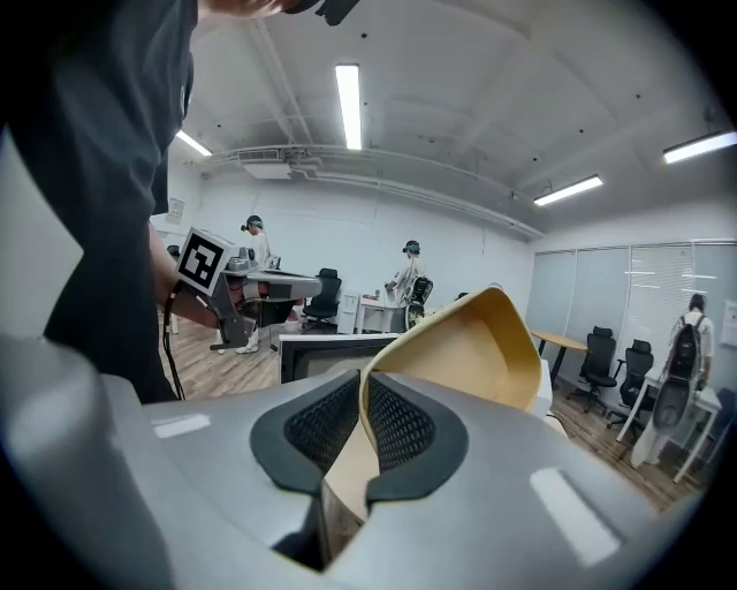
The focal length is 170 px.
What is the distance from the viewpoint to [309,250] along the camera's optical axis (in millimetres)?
3455

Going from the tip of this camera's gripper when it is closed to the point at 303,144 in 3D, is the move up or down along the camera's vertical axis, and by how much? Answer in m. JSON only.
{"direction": "up", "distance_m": 2.321}

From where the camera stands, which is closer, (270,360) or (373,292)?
(270,360)

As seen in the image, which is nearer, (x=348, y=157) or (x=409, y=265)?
(x=409, y=265)

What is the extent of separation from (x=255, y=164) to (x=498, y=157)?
475.2 centimetres

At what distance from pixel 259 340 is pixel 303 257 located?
184.3 centimetres

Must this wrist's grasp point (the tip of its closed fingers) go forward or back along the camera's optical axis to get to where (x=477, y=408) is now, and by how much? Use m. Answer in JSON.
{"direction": "back", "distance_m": 0.054}

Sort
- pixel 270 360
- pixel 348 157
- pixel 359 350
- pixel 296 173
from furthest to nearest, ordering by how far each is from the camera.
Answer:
pixel 296 173
pixel 348 157
pixel 270 360
pixel 359 350

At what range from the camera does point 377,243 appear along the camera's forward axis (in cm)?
346.2

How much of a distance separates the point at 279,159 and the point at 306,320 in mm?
3166

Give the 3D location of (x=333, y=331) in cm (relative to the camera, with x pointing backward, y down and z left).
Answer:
(-330.6, 82.7, 68.2)

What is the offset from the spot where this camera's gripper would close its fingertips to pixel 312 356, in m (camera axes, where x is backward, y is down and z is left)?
(-0.318, 0.123, 0.138)

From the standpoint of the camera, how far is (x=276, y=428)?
4.6 cm

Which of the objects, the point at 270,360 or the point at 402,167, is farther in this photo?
the point at 402,167

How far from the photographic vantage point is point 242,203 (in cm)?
335.7

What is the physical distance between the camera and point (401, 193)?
2940 mm

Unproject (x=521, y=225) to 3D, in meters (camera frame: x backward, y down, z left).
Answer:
(-2.883, -1.360, -3.261)

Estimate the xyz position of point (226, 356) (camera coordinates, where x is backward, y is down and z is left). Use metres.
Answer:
(-1.724, 0.840, 1.760)

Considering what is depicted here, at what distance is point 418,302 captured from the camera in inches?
91.89

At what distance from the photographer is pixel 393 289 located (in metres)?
2.49

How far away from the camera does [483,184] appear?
10.593ft

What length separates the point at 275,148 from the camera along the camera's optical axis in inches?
91.76

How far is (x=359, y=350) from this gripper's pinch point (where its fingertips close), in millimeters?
402

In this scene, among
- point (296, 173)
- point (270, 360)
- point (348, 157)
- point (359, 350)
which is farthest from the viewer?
point (296, 173)

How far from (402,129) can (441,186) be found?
4.670 ft

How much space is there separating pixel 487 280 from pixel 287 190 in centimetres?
494.6

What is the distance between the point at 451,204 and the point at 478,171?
52.75 inches
